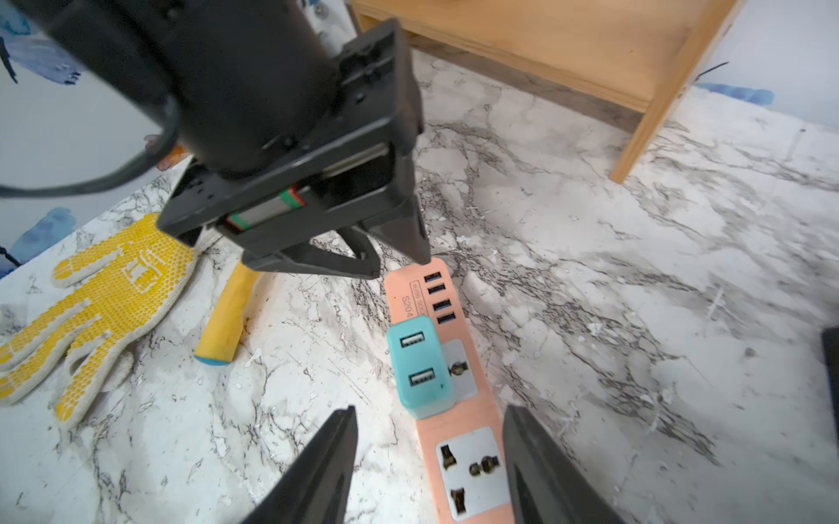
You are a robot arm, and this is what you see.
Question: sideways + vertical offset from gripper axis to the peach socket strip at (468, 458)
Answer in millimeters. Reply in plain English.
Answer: To center the peach socket strip at (468, 458) on the tool axis, the gripper moves 25 mm right and 77 mm down.

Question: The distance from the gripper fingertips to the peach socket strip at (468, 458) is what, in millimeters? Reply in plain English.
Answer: The peach socket strip at (468, 458) is located 89 mm from the end effector's fingertips.

